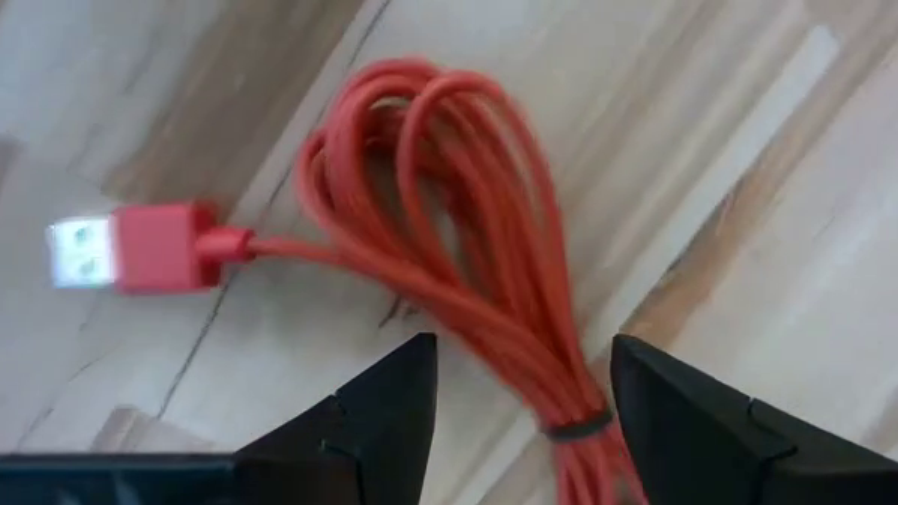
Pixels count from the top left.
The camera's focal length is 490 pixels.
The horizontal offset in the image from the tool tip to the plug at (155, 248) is 6.5 centimetres to the left.
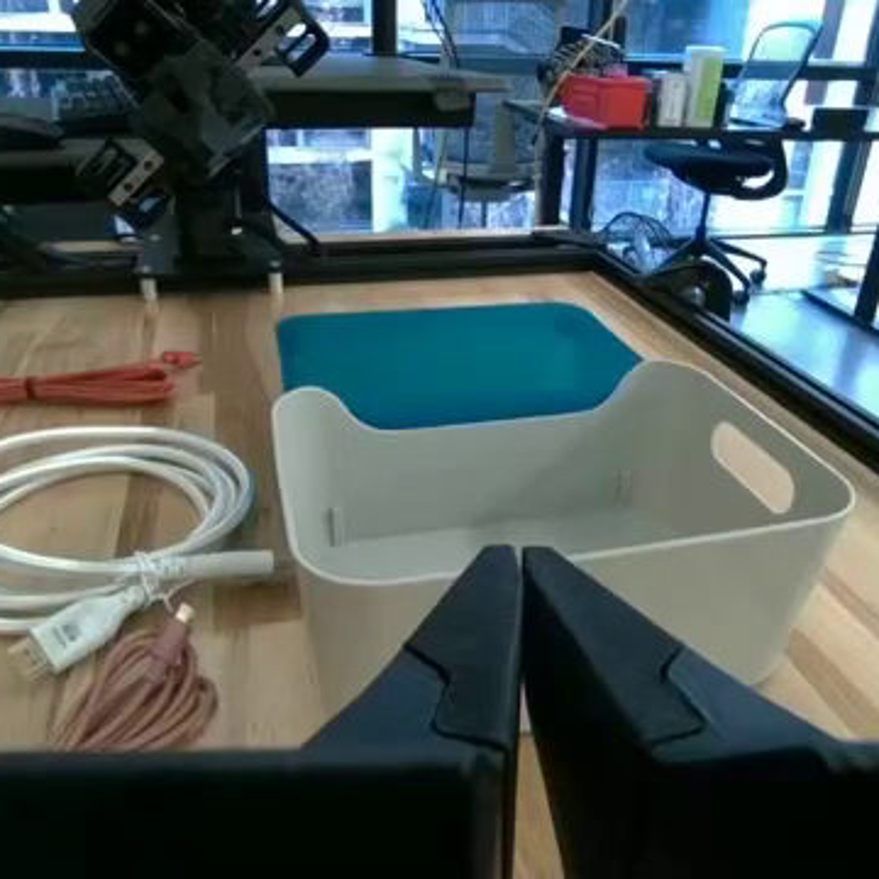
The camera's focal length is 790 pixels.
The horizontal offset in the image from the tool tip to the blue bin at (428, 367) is 2.6 centimetres to the left.
